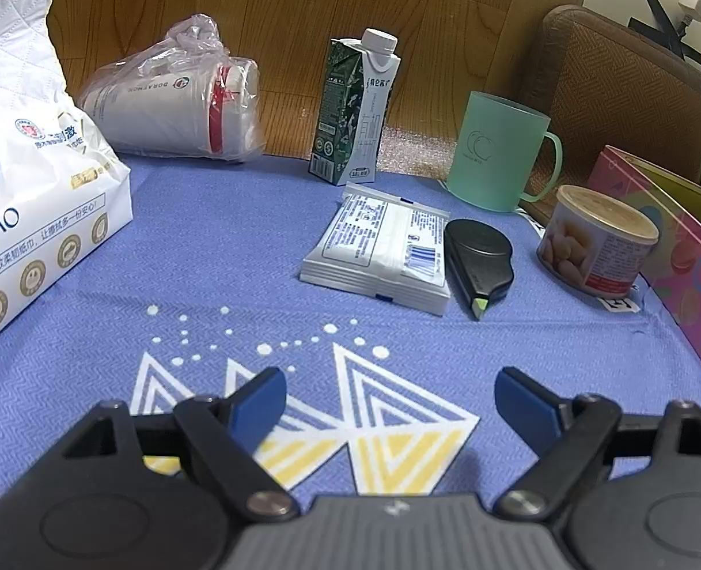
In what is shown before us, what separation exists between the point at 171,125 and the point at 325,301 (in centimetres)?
21.0

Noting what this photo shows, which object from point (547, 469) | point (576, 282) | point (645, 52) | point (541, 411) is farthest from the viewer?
point (645, 52)

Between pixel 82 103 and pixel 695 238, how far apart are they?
20.29 inches

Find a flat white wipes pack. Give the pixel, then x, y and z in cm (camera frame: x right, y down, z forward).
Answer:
[379,248], at (1.6, -2.0, 23.5)

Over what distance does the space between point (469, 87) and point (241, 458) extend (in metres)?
0.456

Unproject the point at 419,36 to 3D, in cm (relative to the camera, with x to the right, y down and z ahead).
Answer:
(6.6, -25.7, 38.7)

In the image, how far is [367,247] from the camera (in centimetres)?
23.4

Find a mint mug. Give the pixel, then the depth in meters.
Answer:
(501, 153), 0.351 meters

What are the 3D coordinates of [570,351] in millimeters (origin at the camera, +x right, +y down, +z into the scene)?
(121, 38, 213)

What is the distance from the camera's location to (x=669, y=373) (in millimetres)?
205

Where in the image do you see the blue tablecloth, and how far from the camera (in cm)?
[224, 248], 23.6 cm

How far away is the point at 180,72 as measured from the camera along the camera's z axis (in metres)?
0.307

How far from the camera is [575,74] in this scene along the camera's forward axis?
38.5 centimetres

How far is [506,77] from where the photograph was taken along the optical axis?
0.418 m

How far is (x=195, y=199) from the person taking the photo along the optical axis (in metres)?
0.279

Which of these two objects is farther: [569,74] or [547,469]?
[569,74]

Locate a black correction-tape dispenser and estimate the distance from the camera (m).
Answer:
[478, 260], 0.251 m

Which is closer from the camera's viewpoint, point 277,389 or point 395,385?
point 277,389

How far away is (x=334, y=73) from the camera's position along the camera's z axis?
321 mm

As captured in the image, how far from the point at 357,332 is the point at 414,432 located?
58 millimetres

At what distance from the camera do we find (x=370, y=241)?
24.0 cm

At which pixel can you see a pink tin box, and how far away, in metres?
(691, 283), 0.248 metres

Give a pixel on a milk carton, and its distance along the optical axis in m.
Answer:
[353, 110], 0.322 m
